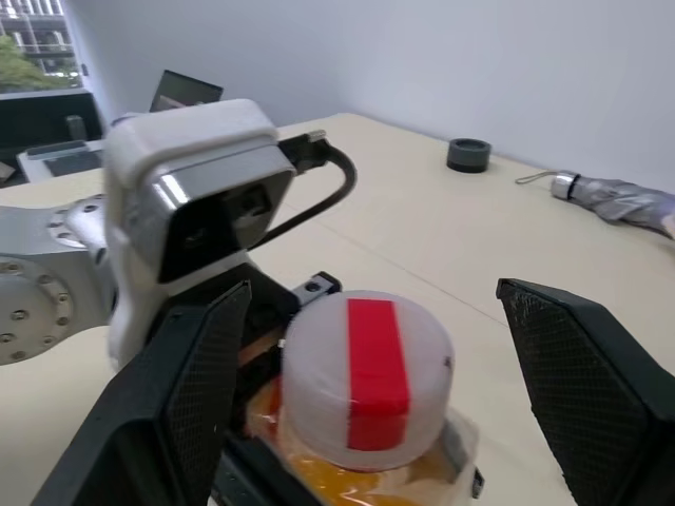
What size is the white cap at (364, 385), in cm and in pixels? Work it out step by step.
True span ≈ 4.6 cm
Edge pixels: (351, 468), (379, 292)
Span in pixels = √((379 - 351)² + (468 - 292)²) = 178 px
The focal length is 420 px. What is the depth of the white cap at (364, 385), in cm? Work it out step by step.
Distance from the camera = focal length × true span / span in pixels = 420 × 4.6 / 178 = 10.9 cm
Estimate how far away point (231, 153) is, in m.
0.12
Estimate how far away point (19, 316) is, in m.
0.18
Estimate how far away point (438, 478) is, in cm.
10.8
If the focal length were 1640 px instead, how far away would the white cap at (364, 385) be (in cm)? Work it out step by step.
Distance from the camera = focal length × true span / span in pixels = 1640 × 4.6 / 178 = 42.4 cm
